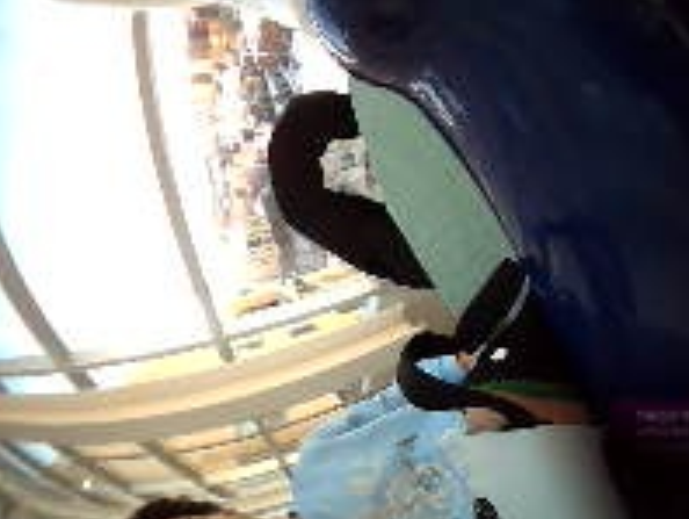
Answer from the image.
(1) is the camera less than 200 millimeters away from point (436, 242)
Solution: no
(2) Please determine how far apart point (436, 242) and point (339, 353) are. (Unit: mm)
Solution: about 1325 millimeters
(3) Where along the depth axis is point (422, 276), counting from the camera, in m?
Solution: about 0.734 meters
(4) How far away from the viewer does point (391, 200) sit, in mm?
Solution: about 419 millimeters
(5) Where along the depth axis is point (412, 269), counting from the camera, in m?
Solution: about 0.725 meters
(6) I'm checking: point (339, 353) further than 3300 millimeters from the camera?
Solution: no
